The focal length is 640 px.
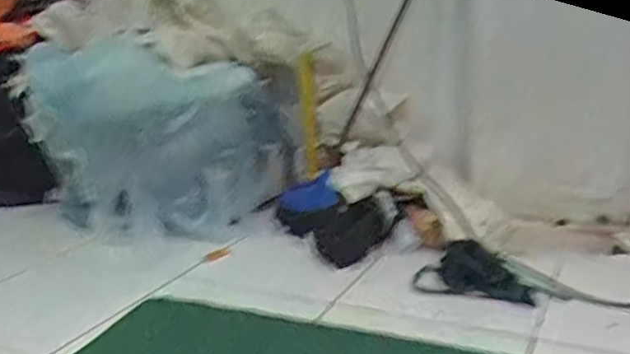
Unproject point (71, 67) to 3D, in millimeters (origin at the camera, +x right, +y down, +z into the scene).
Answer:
(-593, -265, 1556)

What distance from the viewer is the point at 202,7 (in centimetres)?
184.4

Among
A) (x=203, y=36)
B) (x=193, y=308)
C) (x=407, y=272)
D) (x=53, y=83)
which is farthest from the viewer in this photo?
(x=203, y=36)

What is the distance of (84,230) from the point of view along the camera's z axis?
172.5 cm

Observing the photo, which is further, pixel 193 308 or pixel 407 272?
pixel 407 272

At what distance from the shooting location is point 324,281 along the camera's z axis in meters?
1.51

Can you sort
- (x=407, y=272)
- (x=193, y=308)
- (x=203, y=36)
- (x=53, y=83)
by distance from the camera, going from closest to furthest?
(x=193, y=308), (x=407, y=272), (x=53, y=83), (x=203, y=36)

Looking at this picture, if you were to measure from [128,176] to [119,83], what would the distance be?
23.2cm

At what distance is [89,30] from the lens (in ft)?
6.37

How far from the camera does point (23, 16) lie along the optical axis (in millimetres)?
1876

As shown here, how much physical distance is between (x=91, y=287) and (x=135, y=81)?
0.54m

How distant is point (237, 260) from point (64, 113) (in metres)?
0.57

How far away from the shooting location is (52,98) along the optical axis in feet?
5.26

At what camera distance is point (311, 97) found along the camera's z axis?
1.71m

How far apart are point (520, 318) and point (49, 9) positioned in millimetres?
1505

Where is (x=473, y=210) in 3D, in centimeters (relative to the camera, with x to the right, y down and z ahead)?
(36.4, 7.6, 146.7)

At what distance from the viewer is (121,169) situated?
1577 mm

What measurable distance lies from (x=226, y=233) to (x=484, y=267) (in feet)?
2.18

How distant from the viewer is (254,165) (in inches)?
68.36

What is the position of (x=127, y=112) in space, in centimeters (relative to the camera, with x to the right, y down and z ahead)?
(-44.7, -15.4, 152.1)

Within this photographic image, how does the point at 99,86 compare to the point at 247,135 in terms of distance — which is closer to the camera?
the point at 99,86

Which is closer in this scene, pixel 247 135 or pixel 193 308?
pixel 193 308

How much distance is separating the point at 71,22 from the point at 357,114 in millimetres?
889
